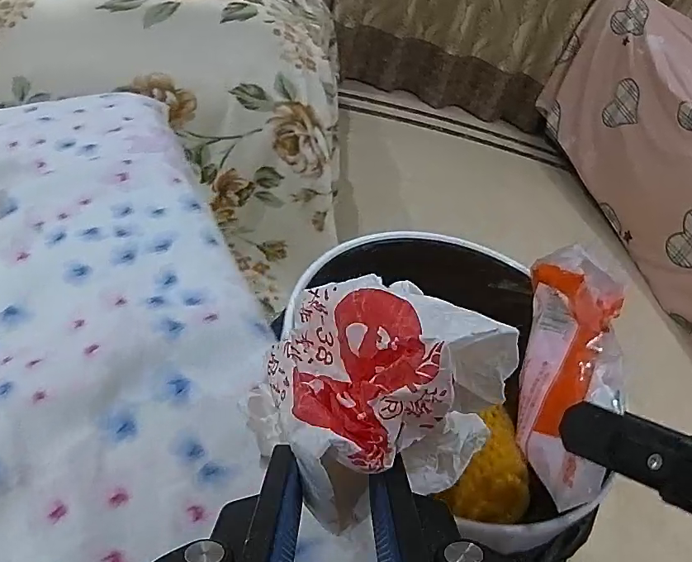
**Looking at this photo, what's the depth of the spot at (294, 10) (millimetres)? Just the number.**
900

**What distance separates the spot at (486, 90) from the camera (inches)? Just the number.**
77.3

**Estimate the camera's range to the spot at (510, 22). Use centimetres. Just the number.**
176.8

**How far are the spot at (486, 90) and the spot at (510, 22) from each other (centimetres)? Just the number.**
31.5

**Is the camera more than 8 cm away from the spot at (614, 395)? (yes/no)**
Yes

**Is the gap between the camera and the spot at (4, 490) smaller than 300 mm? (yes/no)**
Yes

